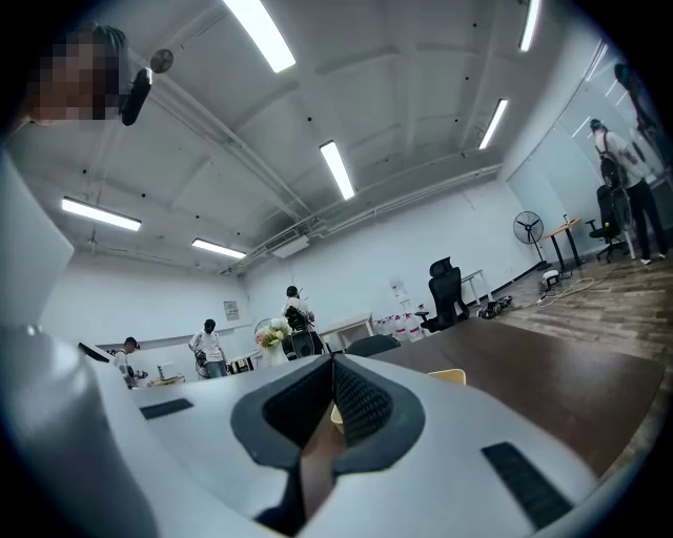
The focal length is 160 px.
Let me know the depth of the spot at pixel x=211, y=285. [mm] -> Approximately 3344 millimetres.
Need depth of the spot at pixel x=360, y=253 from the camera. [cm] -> Close to 357 centimetres.
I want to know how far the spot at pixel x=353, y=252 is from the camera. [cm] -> Looks like 362 centimetres.
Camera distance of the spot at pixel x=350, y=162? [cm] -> Close to 272 centimetres.
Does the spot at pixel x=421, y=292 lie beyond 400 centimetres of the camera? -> no
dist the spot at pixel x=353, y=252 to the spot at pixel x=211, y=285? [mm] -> 3569 millimetres
